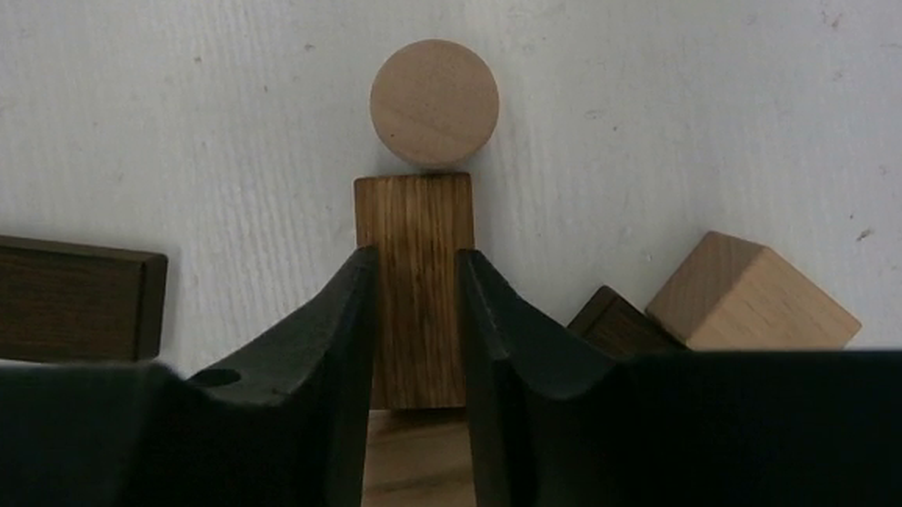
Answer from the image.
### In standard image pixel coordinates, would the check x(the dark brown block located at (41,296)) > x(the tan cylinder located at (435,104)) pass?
No.

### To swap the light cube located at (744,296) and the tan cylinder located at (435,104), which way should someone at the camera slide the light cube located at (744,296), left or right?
Left.

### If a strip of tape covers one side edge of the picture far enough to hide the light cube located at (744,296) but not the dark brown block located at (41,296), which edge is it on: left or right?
Right.

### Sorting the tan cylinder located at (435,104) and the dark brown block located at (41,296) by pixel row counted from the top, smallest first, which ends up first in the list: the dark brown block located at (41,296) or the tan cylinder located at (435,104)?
The tan cylinder.

